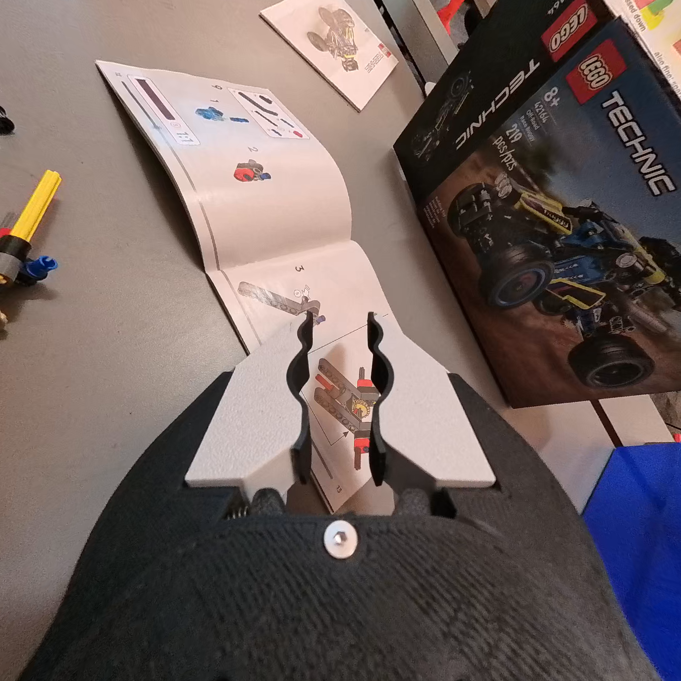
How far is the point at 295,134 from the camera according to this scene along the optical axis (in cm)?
18.7

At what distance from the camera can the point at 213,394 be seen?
0.084 metres

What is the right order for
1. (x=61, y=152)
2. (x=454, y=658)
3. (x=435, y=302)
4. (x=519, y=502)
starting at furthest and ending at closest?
(x=435, y=302) → (x=61, y=152) → (x=519, y=502) → (x=454, y=658)

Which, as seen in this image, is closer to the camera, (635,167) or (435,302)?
(635,167)

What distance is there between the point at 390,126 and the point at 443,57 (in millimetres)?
253

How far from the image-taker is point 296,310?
0.164m

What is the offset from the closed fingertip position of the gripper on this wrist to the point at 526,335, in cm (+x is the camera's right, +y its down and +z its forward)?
(13.6, 1.0, 5.6)

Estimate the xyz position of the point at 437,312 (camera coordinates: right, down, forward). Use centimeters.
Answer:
(7.8, -2.3, 23.0)

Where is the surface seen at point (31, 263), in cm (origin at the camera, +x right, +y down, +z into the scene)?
(-11.1, -2.8, 10.2)

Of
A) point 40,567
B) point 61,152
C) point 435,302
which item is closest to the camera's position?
point 40,567

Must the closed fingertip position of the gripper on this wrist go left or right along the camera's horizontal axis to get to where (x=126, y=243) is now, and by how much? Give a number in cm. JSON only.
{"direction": "left", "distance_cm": 9.9}

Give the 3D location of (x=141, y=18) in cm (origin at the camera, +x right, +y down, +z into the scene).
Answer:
(-12.1, -19.5, 17.4)

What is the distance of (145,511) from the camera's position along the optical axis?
0.057 meters

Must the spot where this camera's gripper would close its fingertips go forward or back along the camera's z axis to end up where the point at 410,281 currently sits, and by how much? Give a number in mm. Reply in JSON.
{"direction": "forward", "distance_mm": 72}

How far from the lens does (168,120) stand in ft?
0.480

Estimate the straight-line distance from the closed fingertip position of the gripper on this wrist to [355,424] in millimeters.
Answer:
63

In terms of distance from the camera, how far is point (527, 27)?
169 millimetres

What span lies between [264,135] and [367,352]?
145mm

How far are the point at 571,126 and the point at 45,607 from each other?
312mm

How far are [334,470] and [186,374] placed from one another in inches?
3.41

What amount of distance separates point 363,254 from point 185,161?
0.115 meters

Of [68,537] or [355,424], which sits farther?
[355,424]

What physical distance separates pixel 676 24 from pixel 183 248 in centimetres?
36.7

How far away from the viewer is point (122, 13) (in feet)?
0.552

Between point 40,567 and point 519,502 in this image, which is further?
point 40,567

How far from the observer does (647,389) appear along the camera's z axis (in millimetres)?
166

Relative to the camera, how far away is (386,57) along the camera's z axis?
1.010ft
